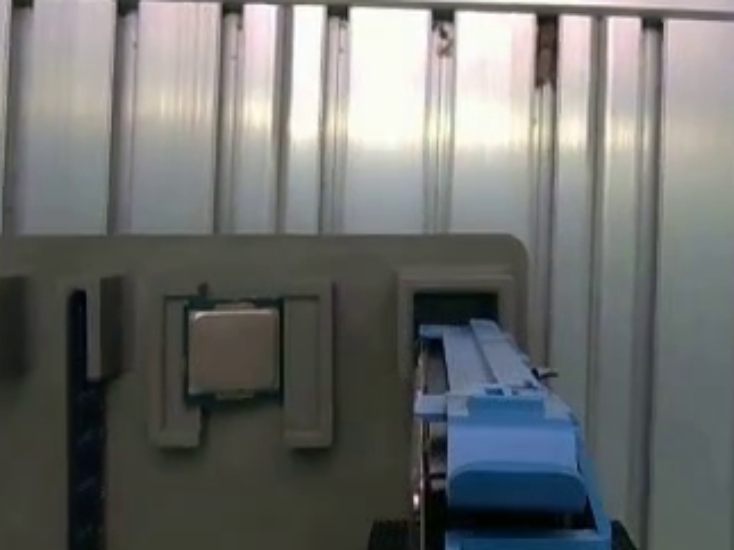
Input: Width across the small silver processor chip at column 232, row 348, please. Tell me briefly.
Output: I'd put it at 3.3 cm.
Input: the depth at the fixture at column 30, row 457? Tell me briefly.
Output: Close to 32.9 cm.
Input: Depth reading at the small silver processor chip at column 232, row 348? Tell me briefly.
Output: Roughly 32.2 cm from the viewpoint.
